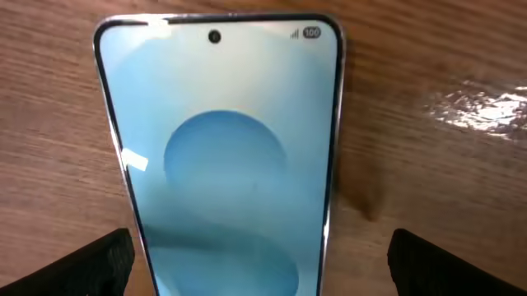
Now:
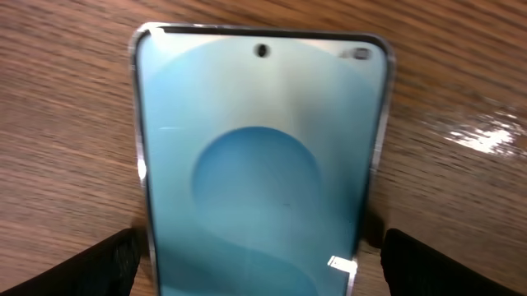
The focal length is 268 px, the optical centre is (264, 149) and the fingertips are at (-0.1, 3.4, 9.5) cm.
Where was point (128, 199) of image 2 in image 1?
[113, 183]
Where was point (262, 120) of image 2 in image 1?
[222, 104]
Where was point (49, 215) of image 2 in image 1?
[46, 201]
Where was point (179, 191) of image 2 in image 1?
[153, 174]
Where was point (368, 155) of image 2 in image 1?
[331, 132]
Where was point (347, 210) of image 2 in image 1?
[314, 183]
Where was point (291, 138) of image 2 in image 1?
[253, 119]
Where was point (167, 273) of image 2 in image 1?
[154, 248]
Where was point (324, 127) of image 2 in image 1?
[282, 107]
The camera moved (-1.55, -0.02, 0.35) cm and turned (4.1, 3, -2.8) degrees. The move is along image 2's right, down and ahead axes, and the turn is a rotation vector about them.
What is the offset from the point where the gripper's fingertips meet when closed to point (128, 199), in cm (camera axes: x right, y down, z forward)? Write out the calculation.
In image 1: (113, 183)
Lens distortion: small
Corrected for the turn = (113, 183) rotated by (-4.1, -3, 2.8) degrees = (90, 196)
Parallax in x = 90 - 128 = -38 px
Pixels from centre = 90 - 264 = -174 px
Depth = (focal length · move right - pixels from centre · move ahead) / parallax = (268 · (-1.55) - (-174) · 0.35) / (-38) = (-415.4 - (-60.9)) / (-38) = -354.5 / (-38) = 9.3 cm
Right of the camera = (x - centre x) · depth / focal length = (128 - 264) · 9.3 / 268 = -4.7 cm
Down from the camera = (y - centre y) · depth / focal length = (199 - 149) · 9.3 / 268 = 1.7 cm
From the fingertips = (right, down, depth) - fingertips = (-4.7, 1.7, 9.3) - (-0.1, 3.4, 9.5) = (-4.6, -1.7, -0.2) cm
Would the fingertips close on that exact spot? maybe
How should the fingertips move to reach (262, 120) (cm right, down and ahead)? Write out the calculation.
In image 1: (222, 104)
Lens distortion: small
Corrected for the turn = (222, 104) rotated by (-4.1, -3, 2.8) degrees = (210, 121)
Parallax in x = 210 - 262 = -52 px
Pixels from centre = 210 - 264 = -54 px
Depth = (focal length · move right - pixels from centre · move ahead) / parallax = (268 · (-1.55) - (-54) · 0.35) / (-52) = (-415.4 - (-18.9)) / (-52) = -396.5 / (-52) = 7.6 cm
Right of the camera = (x - centre x) · depth / focal length = (262 - 264) · 7.6 / 268 = -0.1 cm
Down from the camera = (y - centre y) · depth / focal length = (120 - 149) · 7.6 / 268 = -0.8 cm
From the fingertips = (right, down, depth) - fingertips = (-0.1, -0.8, 7.6) - (-0.1, 3.4, 9.5) = (0.0, -4.2, -1.9) cm
Would the fingertips close on that exact spot? no
